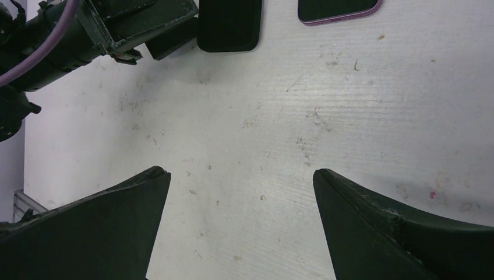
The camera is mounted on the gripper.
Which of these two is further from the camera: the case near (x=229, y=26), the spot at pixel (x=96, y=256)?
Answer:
The case near (x=229, y=26)
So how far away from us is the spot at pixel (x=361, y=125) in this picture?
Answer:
21.8 cm
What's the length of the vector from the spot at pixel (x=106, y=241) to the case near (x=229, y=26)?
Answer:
25.9 cm
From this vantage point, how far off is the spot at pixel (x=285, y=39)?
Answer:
25.3 cm
